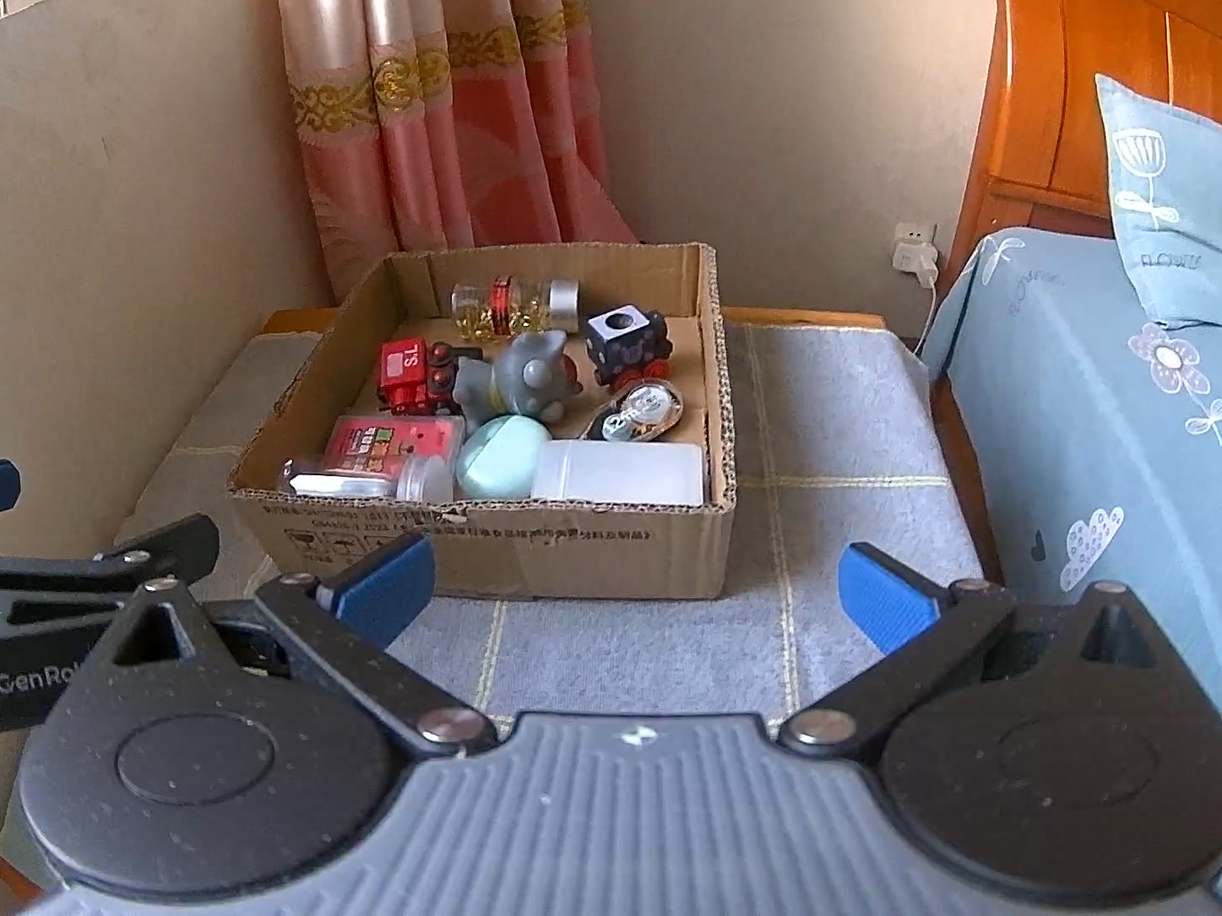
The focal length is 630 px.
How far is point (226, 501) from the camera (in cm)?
35.1
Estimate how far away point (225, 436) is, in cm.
39.6
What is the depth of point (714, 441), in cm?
31.3
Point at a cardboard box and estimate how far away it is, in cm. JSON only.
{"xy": [493, 548], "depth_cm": 27.8}
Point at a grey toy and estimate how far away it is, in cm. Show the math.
Position in the image: (531, 376)
Edge pixels: (457, 403), (574, 366)
Span in the image = sqrt((574 - 457)^2 + (403 - 366)^2) = 123 px
Real span: about 7.3 cm
Depth = focal length * real span / span in the image = 630 * 7.3 / 123 = 37.4 cm
